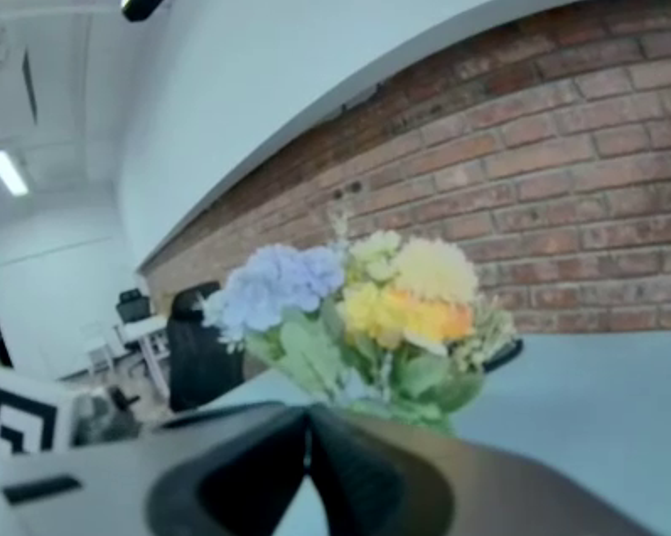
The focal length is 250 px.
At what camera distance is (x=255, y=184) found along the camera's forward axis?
1.042 m

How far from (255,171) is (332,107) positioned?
509 mm

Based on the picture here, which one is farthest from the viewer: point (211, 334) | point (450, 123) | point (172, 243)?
point (172, 243)

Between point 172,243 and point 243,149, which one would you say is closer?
point 243,149

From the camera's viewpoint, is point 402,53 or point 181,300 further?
point 181,300

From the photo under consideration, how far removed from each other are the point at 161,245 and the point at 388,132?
2.200 meters

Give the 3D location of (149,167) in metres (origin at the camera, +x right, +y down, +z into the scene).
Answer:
(-1.509, -0.853, 1.687)

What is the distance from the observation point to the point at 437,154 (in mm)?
575

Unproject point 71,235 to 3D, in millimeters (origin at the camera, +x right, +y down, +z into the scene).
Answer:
(-4357, -615, 2912)

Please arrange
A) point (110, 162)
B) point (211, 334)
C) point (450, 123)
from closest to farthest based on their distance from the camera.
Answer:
point (450, 123), point (211, 334), point (110, 162)

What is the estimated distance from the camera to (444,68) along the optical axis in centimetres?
50.0

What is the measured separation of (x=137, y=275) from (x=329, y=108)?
4480mm

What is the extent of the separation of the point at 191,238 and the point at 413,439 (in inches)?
77.84

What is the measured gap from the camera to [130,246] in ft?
10.678

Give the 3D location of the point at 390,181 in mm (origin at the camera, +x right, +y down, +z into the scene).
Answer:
(150, -235, 670)

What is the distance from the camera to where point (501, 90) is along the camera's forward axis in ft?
1.456

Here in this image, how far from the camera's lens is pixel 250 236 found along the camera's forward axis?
116.4 cm

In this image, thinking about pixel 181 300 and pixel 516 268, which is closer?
pixel 516 268

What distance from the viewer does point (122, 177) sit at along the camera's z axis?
269.2 centimetres

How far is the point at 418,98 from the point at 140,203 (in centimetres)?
269.3

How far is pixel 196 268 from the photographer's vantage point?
1765 mm

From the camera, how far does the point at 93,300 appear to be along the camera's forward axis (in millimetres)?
3053

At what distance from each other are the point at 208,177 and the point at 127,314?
3288 mm
